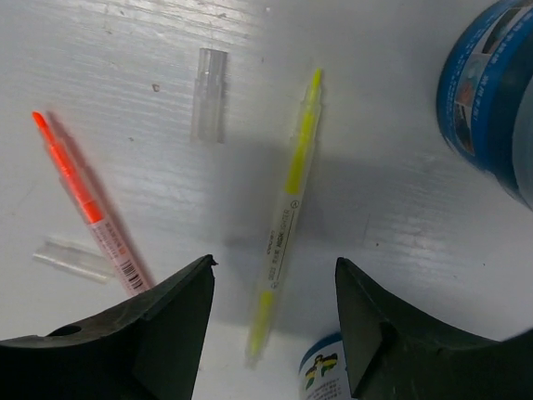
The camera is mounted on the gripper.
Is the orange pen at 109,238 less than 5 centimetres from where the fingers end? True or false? false
